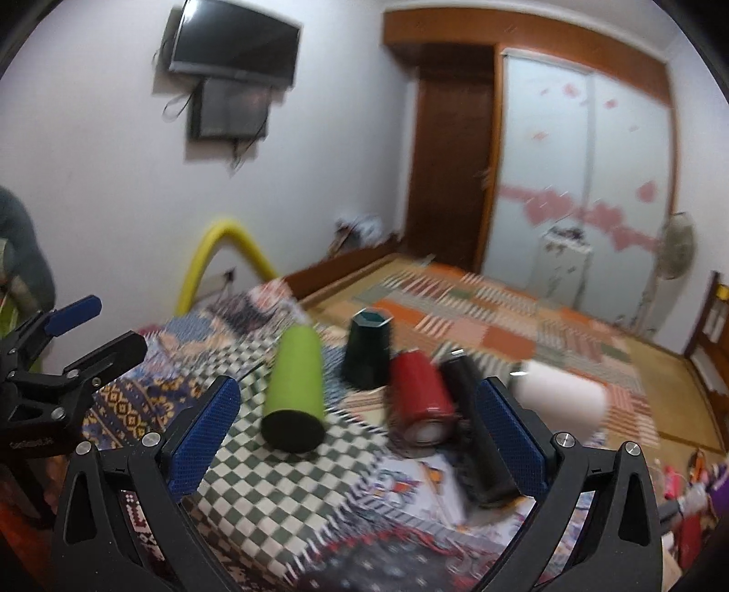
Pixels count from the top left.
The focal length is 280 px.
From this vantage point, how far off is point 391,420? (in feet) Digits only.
1.0
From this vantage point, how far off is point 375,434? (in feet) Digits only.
0.9
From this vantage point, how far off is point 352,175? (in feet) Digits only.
6.7
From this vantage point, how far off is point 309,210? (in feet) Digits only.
5.8
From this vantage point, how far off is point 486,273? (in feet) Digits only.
6.7
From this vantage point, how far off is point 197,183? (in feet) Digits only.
3.4
